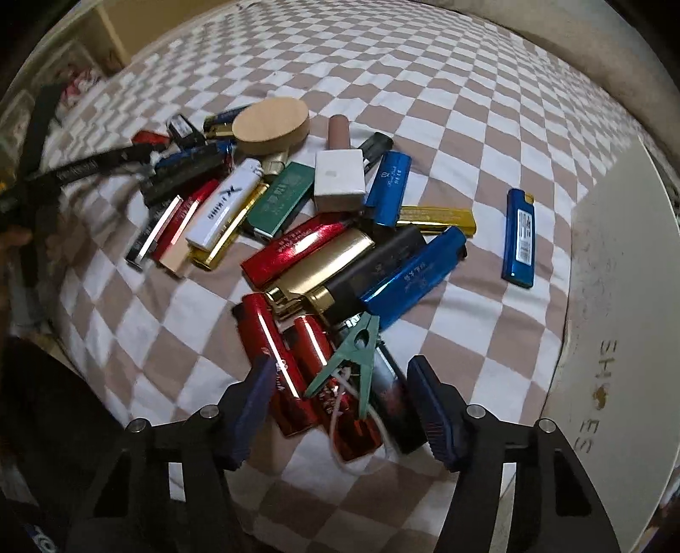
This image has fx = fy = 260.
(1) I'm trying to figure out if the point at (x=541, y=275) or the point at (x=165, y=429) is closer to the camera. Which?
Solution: The point at (x=165, y=429).
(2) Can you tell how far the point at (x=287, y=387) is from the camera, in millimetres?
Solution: Approximately 127 mm.
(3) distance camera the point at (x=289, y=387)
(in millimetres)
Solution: Approximately 127 mm.
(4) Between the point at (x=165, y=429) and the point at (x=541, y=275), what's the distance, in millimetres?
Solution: Approximately 228 mm.
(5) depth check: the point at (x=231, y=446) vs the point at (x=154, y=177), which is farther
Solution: The point at (x=154, y=177).
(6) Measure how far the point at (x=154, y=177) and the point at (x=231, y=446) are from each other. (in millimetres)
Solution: Approximately 223 mm.
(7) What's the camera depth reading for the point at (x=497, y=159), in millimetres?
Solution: Approximately 183 mm.
